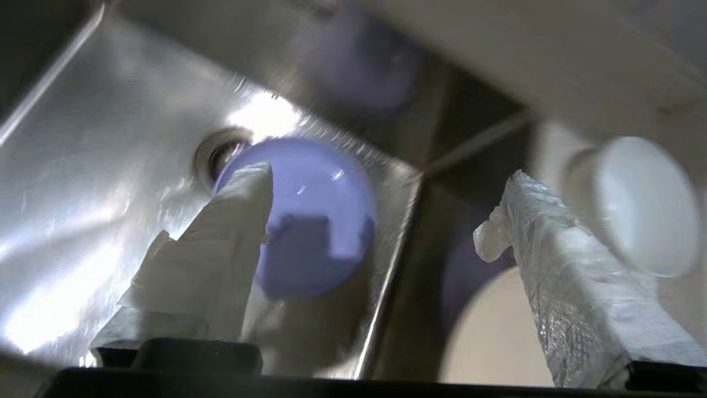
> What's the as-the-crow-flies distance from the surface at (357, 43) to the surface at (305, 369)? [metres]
approximately 0.372 metres
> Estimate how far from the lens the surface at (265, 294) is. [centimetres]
approximately 42.3 centimetres
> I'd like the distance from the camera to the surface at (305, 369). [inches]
approximately 16.6 inches
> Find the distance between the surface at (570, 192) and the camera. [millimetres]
approximately 320 millimetres
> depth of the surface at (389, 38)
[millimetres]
approximately 349 millimetres
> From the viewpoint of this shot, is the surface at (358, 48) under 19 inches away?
yep
